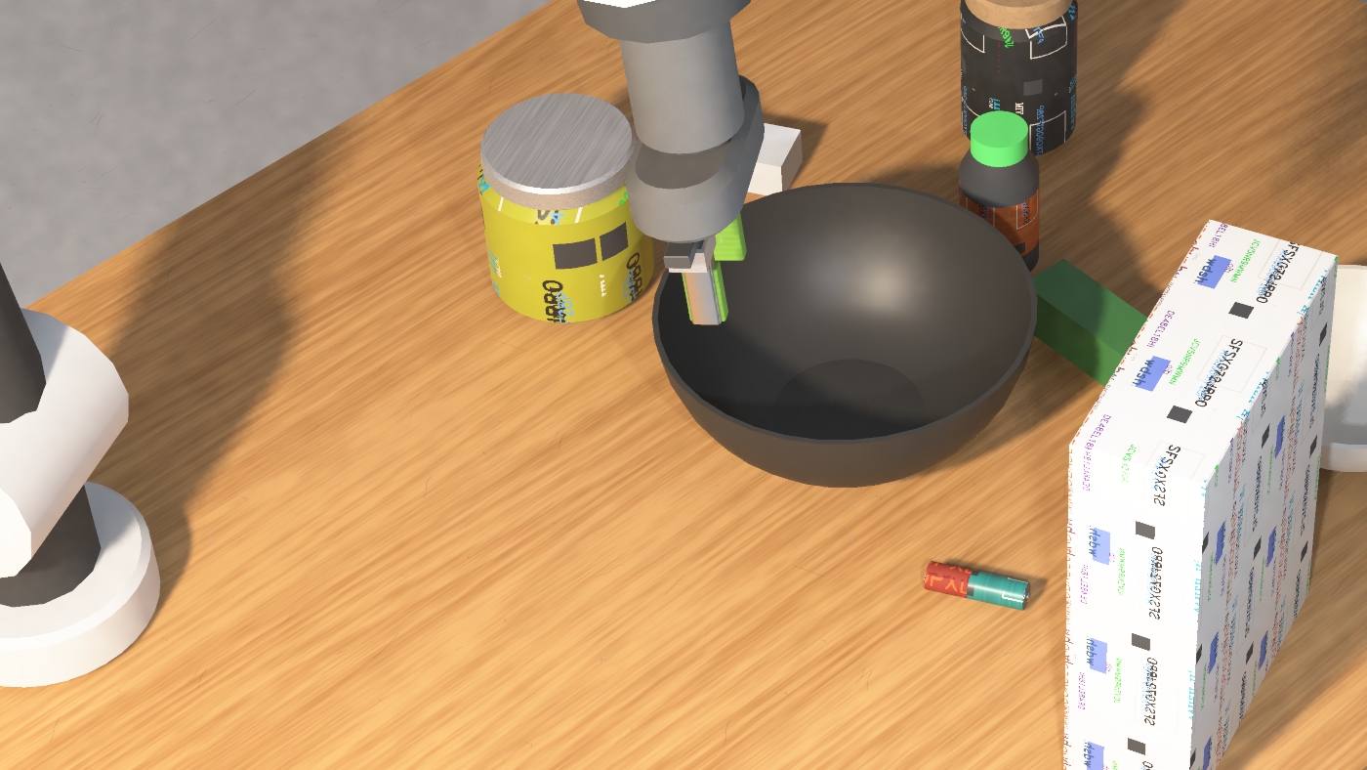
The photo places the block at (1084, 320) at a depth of 5.8 ft.
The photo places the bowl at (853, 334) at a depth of 5.9 ft.
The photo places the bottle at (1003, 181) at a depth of 5.9 ft.
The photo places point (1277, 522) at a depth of 5.1 ft.
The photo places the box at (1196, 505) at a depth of 4.6 ft.
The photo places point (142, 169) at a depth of 10.5 ft.
